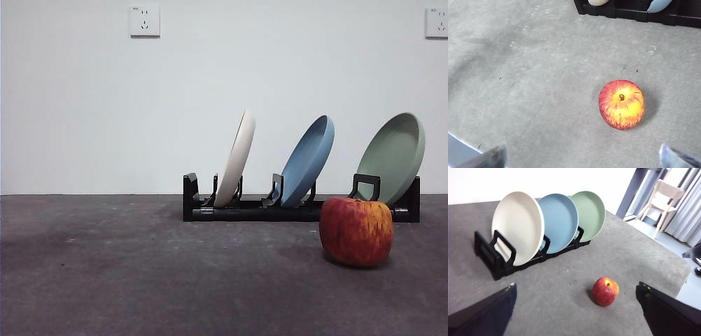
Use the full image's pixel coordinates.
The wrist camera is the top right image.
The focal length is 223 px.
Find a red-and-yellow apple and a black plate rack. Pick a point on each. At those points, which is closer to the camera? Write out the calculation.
Red-and-yellow apple: pixel (622, 104), depth ≈ 31.5 cm
Black plate rack: pixel (681, 11), depth ≈ 42.9 cm
Comparison: 31.5 < 42.9
Closer to the camera: red-and-yellow apple
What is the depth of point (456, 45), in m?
0.614
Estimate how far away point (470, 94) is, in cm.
50.6
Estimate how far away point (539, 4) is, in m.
0.593
